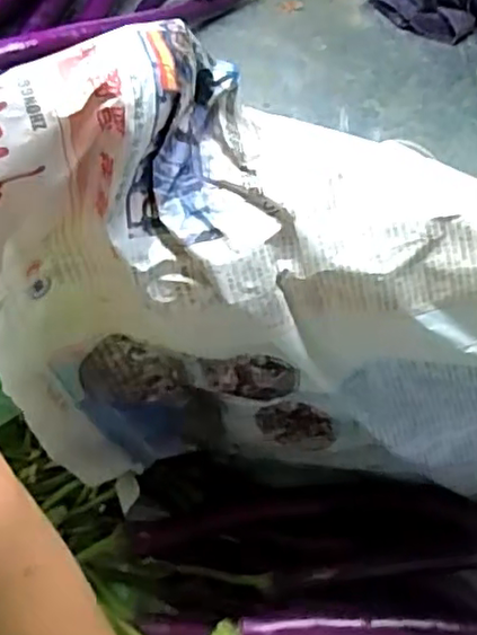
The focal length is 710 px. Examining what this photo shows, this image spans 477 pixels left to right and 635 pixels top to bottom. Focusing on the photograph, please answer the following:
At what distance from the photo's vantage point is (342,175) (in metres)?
0.378

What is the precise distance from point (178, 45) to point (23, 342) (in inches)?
7.75

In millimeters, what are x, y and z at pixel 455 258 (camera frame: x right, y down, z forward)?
(114, -31, 367)

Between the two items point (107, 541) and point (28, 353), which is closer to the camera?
point (28, 353)

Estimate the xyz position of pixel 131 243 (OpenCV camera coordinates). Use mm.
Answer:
(-57, -40, 373)

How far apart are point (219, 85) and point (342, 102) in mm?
251

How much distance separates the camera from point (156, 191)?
376 millimetres

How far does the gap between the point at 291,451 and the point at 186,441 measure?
86mm

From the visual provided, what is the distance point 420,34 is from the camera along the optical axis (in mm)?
685

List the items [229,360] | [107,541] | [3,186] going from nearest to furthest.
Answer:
[3,186] → [229,360] → [107,541]

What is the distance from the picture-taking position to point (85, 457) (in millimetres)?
524

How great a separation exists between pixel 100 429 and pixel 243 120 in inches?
9.89

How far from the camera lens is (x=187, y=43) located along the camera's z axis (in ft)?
1.206

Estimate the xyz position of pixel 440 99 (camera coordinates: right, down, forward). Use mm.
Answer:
(181, -195, 611)

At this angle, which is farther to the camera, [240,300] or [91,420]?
[91,420]

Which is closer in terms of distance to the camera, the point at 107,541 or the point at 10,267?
the point at 10,267

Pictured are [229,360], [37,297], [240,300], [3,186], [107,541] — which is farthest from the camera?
[107,541]

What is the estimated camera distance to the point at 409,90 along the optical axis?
61.8 centimetres

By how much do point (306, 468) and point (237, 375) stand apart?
0.148 m

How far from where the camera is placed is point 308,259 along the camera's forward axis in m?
0.371

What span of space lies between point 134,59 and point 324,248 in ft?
0.446

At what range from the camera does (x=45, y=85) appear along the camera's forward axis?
1.061 feet

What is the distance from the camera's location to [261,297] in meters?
0.376
